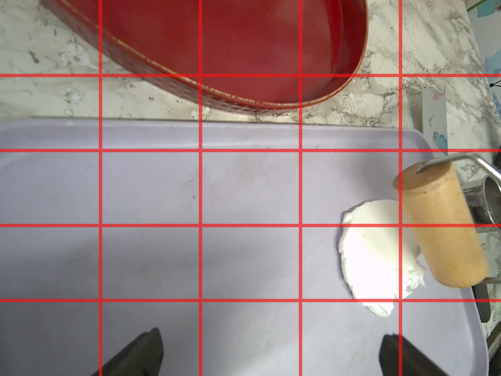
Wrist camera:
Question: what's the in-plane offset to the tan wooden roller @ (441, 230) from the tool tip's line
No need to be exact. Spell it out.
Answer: twelve centimetres to the right; zero centimetres up

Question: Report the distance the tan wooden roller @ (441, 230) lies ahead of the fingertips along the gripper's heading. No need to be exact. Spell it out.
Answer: eight centimetres

